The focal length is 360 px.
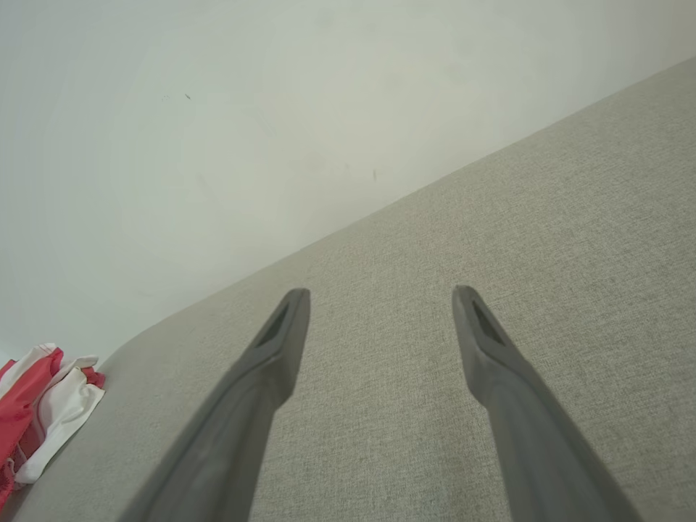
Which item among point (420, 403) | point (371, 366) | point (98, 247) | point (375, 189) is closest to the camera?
point (420, 403)

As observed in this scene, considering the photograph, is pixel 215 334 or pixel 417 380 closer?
pixel 417 380

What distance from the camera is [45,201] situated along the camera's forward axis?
0.745 m

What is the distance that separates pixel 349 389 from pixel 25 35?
731 millimetres

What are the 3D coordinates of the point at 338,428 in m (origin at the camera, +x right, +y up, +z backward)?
(-0.006, -0.106, -0.222)

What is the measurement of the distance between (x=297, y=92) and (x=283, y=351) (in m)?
0.565

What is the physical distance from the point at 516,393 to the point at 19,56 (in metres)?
0.837

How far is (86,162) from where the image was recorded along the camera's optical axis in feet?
2.270

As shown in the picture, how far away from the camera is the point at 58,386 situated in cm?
50.3

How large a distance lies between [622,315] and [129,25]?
70.6 centimetres

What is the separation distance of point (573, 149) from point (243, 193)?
535mm

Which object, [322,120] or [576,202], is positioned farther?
[322,120]

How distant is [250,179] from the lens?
662 millimetres

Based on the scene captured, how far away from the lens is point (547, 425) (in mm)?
61

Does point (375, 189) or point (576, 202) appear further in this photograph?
point (375, 189)

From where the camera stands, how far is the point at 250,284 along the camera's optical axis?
503 mm

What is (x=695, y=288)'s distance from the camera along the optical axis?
0.154 meters

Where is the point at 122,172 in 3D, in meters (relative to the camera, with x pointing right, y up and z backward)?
(-0.394, 0.155, -0.691)

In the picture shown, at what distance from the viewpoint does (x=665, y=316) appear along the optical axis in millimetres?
154

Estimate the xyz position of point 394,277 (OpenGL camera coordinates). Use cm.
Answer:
(4.1, -1.4, -30.6)

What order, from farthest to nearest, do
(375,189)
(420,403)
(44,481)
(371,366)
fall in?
(375,189)
(44,481)
(371,366)
(420,403)

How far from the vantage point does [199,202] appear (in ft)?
2.295

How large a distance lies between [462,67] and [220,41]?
1.154 feet
